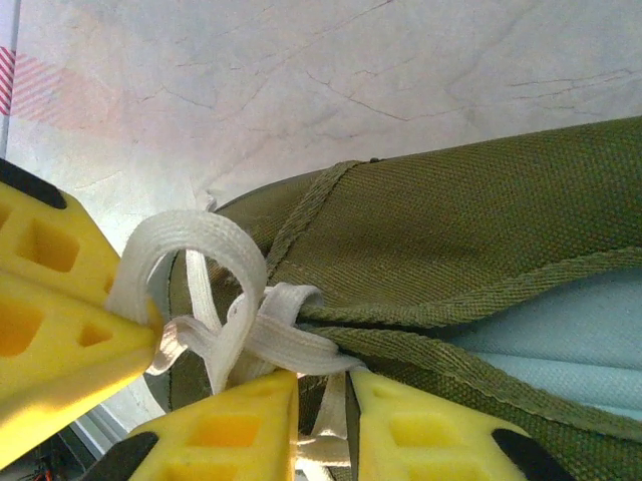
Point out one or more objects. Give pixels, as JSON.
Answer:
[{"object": "loose lace strand", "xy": [330, 413]}]

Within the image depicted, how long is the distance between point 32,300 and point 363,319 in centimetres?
7.1

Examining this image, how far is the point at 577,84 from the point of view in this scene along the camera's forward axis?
115 millimetres

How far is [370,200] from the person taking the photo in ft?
0.359

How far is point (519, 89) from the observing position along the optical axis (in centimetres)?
12.5

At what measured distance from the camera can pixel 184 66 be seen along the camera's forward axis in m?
0.246

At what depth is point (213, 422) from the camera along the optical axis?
0.233ft

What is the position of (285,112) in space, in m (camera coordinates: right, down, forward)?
(-0.015, -0.062, 0.189)

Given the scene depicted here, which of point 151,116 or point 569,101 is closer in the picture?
point 569,101

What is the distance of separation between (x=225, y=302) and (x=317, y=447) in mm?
60

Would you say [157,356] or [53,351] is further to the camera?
[157,356]

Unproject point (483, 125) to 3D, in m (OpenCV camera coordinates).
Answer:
(0.056, -0.039, 0.131)

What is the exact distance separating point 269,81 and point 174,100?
0.087 metres

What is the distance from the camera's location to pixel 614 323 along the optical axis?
93 mm

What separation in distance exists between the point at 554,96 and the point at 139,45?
0.278 metres

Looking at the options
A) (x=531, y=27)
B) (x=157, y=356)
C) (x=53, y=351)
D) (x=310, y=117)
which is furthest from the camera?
(x=310, y=117)

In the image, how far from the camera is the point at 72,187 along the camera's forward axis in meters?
0.350

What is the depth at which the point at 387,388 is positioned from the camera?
0.261 feet
